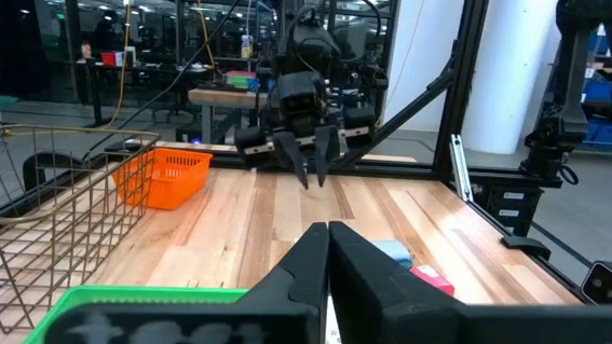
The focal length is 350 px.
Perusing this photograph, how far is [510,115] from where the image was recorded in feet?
12.73

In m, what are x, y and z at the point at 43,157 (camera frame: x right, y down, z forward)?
(-0.462, -0.025, 0.601)

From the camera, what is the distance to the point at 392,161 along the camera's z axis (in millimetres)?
840

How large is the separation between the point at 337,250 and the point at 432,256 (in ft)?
1.43

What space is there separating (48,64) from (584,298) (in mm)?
5044

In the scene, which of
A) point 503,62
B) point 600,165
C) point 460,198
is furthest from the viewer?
point 600,165

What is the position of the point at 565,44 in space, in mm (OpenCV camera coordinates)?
(525, -258, 715)

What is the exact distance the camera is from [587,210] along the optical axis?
304.7 centimetres

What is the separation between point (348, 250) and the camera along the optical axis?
8.3cm

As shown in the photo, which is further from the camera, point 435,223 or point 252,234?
point 435,223

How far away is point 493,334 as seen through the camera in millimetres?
36

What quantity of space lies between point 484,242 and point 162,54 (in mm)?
4131

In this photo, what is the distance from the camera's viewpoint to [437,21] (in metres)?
3.92

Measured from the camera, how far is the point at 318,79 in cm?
44.7

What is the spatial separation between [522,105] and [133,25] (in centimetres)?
438.8

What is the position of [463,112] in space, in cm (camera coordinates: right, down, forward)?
(33.5, -12.6, 74.9)

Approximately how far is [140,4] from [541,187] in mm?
4200

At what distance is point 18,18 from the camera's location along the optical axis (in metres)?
3.78

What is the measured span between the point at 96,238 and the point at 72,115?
426.0 centimetres

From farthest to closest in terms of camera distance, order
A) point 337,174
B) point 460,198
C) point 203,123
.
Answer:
point 203,123, point 337,174, point 460,198

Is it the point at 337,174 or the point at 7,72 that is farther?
the point at 7,72

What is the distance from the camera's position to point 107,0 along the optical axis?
3750 mm

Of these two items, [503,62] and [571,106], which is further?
[503,62]
